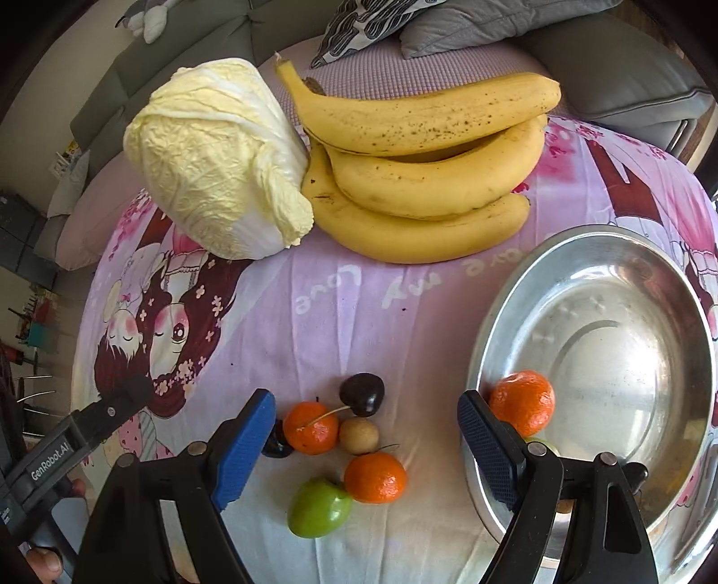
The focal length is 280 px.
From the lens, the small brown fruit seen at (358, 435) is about 160 mm away.
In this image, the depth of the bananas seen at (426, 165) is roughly 150 mm.
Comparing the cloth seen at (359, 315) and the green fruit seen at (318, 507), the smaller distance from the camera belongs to the green fruit.
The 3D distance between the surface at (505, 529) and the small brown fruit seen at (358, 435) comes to 110 mm.
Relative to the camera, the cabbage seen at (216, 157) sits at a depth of 106 mm.
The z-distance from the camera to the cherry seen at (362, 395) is 167 mm.
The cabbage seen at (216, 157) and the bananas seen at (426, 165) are 121 mm apart.
